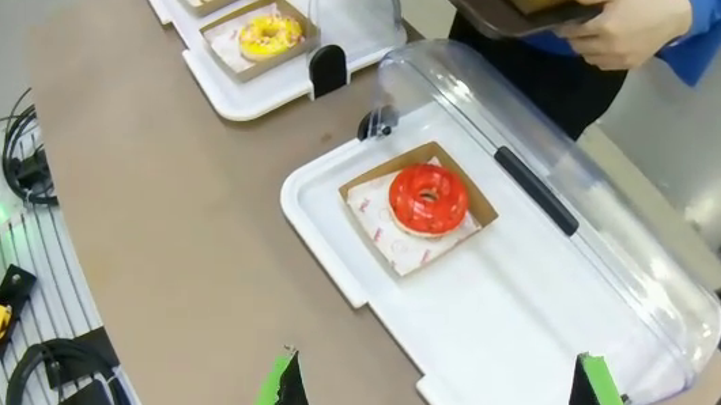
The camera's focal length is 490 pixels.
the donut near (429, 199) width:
9.1 cm
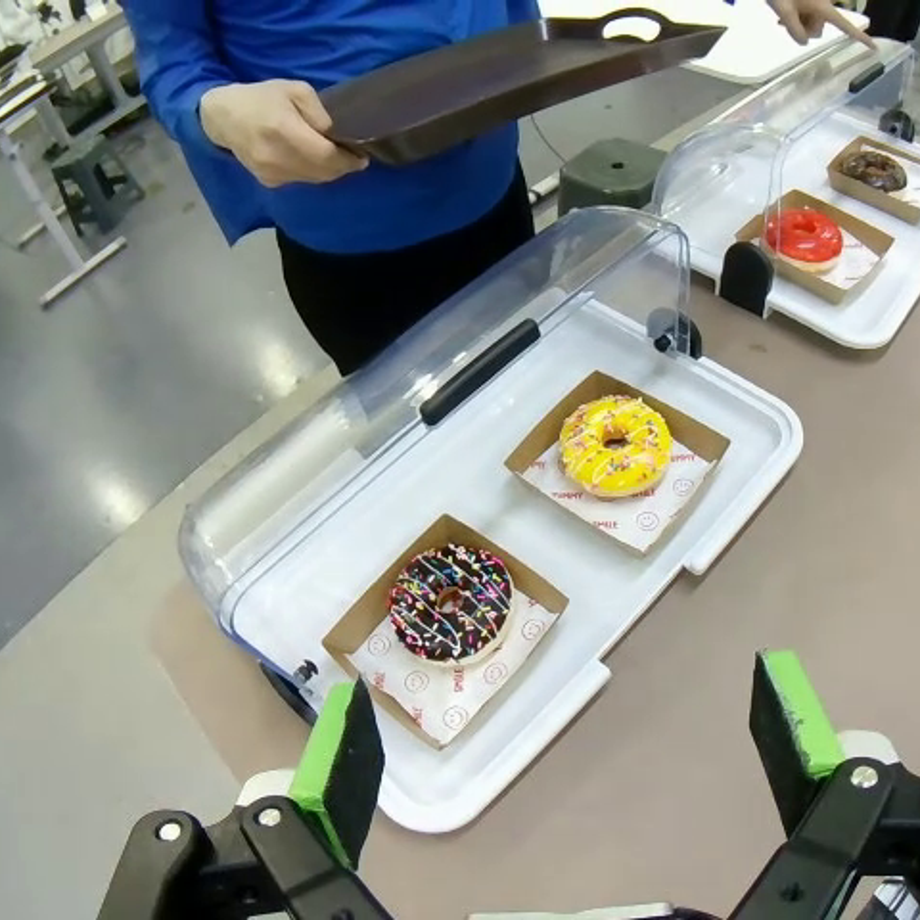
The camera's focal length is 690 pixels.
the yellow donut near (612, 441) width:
9.3 cm
